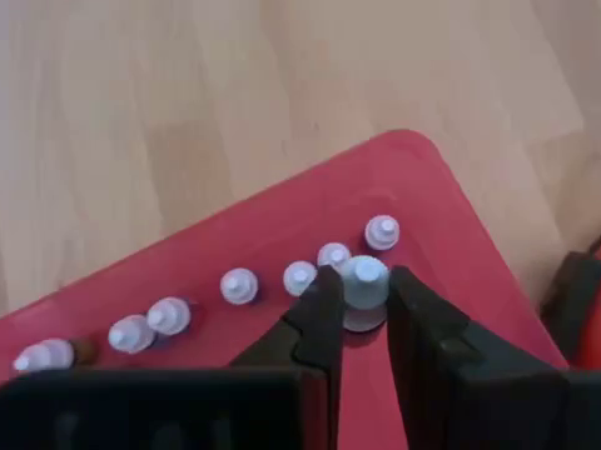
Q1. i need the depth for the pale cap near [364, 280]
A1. Relative to the camera, the pale cap near [364, 280] sits at a depth of 4.0 inches.

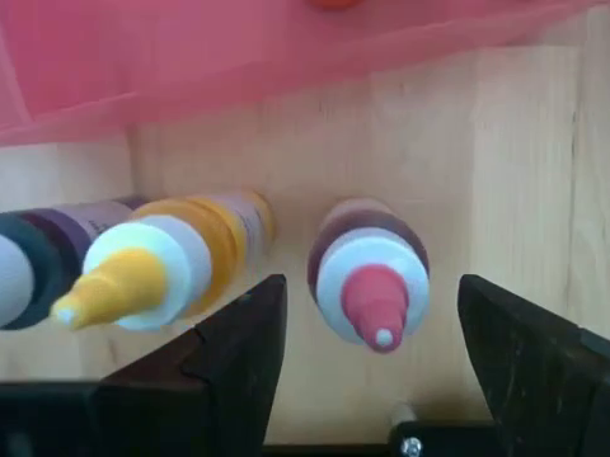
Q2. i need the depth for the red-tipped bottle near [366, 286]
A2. Relative to the camera, the red-tipped bottle near [366, 286] sits at a depth of 3.3 inches.

